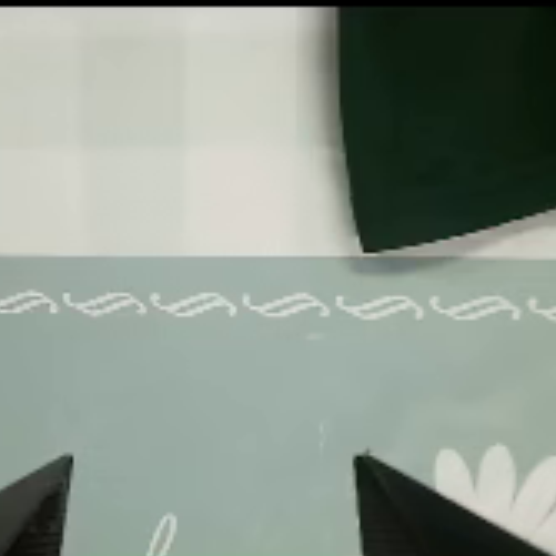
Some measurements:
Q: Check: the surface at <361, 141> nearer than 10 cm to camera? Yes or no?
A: no
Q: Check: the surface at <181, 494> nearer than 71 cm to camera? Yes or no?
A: yes
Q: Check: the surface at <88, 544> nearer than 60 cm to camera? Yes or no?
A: yes
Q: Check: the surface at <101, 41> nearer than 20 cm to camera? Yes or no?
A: no
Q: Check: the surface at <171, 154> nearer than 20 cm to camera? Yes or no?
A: no
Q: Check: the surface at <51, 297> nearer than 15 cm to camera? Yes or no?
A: no
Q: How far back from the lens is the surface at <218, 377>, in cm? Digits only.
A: 30.4
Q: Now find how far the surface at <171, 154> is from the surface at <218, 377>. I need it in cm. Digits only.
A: 8.9
